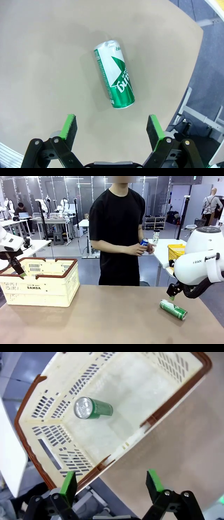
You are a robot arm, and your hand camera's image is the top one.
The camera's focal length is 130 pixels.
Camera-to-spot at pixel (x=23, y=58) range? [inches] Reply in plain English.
Somewhere near 9.5 inches.
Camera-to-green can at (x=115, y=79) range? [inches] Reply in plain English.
Somewhere near 9.3 inches.
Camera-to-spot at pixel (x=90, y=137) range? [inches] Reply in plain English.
Somewhere near 12.1 inches.
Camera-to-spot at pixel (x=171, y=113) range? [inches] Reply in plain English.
Somewhere near 13.2 inches.
